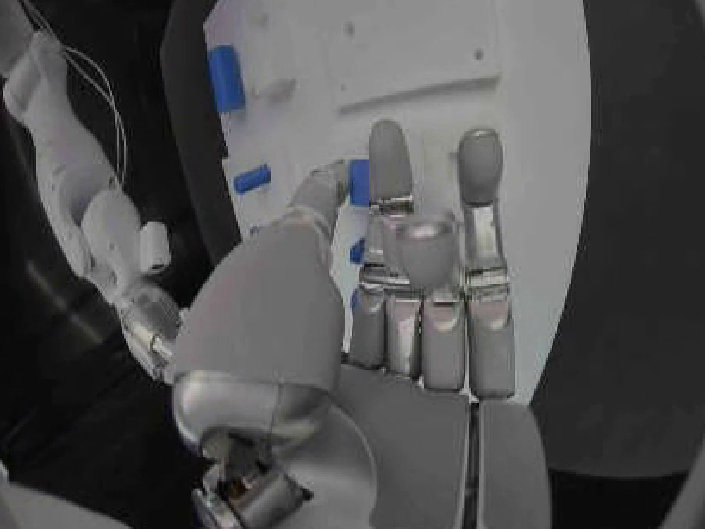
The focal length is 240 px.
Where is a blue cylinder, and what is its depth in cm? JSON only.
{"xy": [224, 69], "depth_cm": 21.2}
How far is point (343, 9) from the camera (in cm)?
13.3
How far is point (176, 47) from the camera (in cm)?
34.8
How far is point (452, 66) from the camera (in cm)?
10.8
